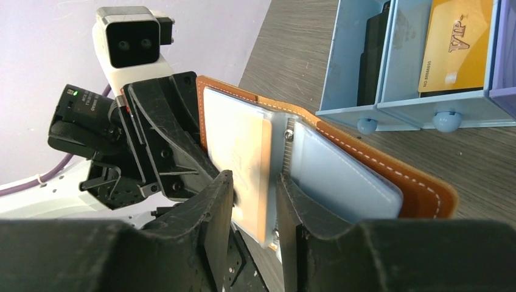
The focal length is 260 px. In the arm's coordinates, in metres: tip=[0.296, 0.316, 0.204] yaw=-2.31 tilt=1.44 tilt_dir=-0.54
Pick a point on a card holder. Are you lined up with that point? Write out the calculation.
Card holder: at (244, 125)
Spot straight below the gripper: (423, 215)
Offset right in the picture ≈ 0.013 m (measured in the arm's xy plane; from this camera angle, the point appears left of the landing spot)
Offset up in the picture ≈ 0.023 m
Picture right, in the arm's axes = (cos(yaw), sin(yaw)) = (cos(-2.31), sin(-2.31)) = (-0.674, -0.739)
Picture up, in the arm's axes = (-sin(yaw), cos(yaw)) = (0.739, -0.674)
Move = offset right · picture right + offset up · picture up = 0.013 · (-0.674, -0.739) + 0.023 · (0.739, -0.674) = (0.008, -0.025) m
Goal = tip + move = (0.296, 0.316) + (0.008, -0.025) = (0.304, 0.291) m
Length of the move = √(0.008² + (-0.025)²) = 0.026 m
Lined up (within 0.02 m)? 0.026 ≥ 0.02, so no
